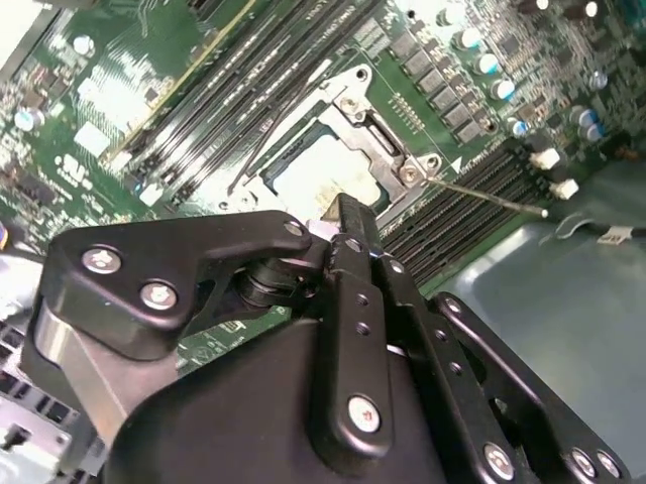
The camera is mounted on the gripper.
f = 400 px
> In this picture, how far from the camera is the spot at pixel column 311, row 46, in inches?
7.1 in, roughly.
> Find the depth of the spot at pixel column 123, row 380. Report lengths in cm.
About 6.4 cm.
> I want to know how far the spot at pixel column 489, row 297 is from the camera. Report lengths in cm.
Somewhere near 21.3 cm.
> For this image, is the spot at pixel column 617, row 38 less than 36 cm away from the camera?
Yep
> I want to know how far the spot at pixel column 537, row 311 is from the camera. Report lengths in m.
Around 0.185 m.
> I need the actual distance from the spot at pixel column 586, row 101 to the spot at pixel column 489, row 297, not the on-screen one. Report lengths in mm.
roughly 110 mm
